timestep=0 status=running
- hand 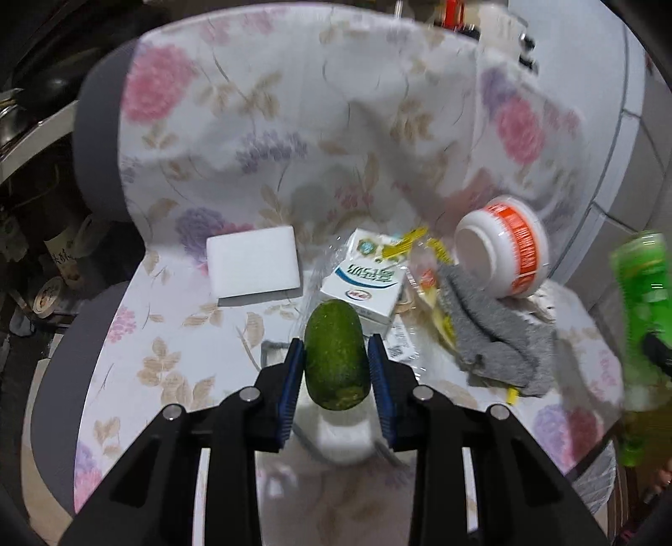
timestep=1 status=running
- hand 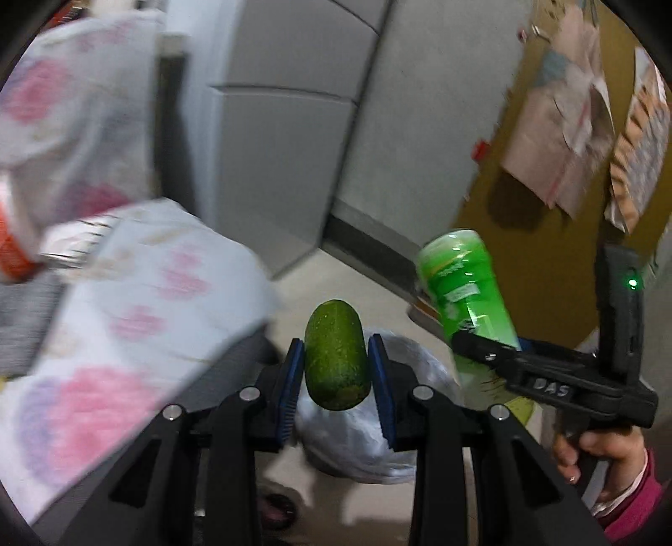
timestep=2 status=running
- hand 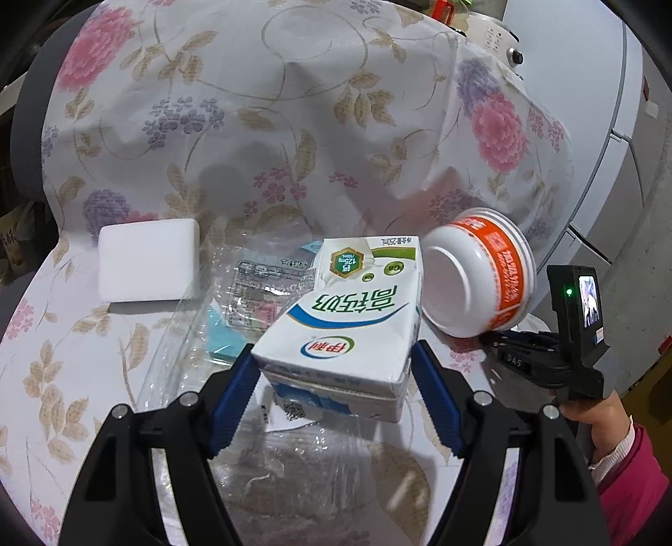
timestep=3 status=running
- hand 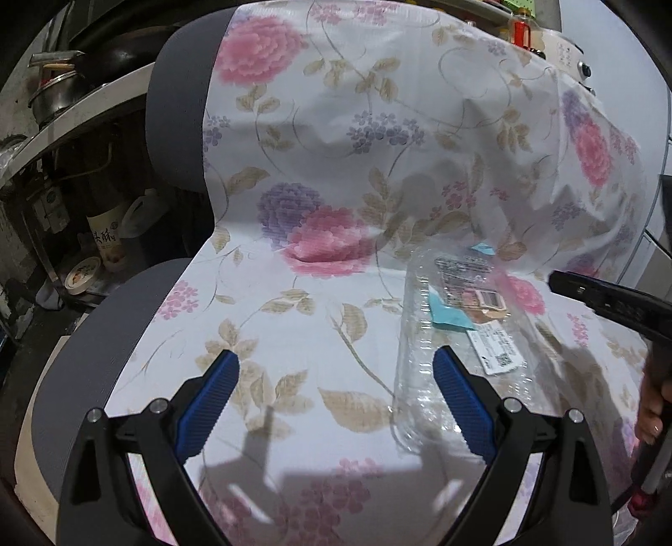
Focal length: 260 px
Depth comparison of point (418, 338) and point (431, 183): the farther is point (431, 183).
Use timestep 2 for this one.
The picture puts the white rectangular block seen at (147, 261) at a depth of 0.18 m.
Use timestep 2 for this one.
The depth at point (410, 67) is 0.18 m.
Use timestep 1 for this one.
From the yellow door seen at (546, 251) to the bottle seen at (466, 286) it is 0.72 m.
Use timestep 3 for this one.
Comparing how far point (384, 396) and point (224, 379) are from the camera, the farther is point (384, 396).
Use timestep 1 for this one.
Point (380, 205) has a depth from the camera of 0.93 m.
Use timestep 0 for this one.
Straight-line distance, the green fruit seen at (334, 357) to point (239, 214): 0.24 m.
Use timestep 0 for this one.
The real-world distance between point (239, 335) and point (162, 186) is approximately 0.20 m.
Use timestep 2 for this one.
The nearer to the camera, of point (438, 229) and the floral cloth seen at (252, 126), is the floral cloth seen at (252, 126).
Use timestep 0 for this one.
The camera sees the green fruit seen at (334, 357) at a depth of 0.11 m.
